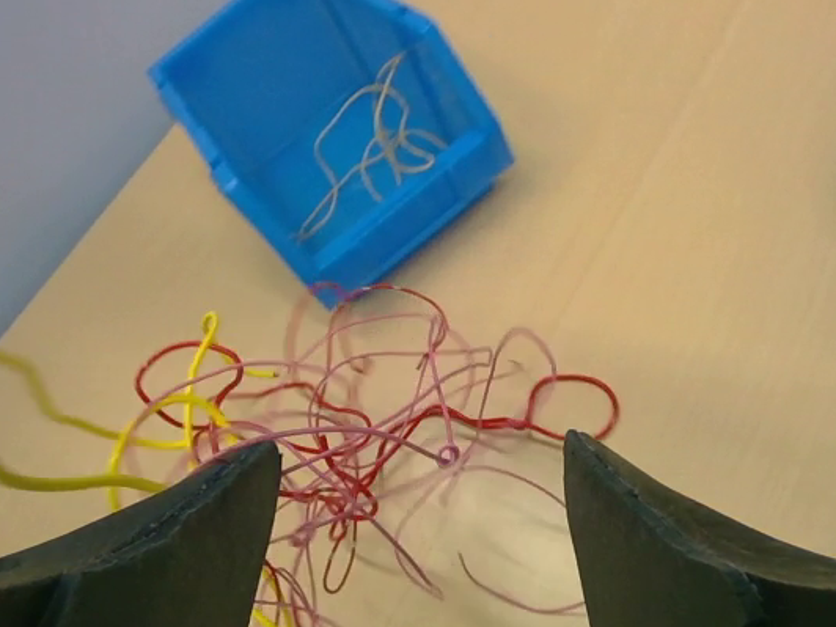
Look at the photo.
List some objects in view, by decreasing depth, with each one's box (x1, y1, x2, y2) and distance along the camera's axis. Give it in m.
1. yellow string: [182, 311, 218, 448], 0.470 m
2. yellow string: [189, 311, 278, 379], 0.470 m
3. white string: [297, 53, 446, 242], 0.459 m
4. yellow string: [107, 393, 229, 511], 0.443 m

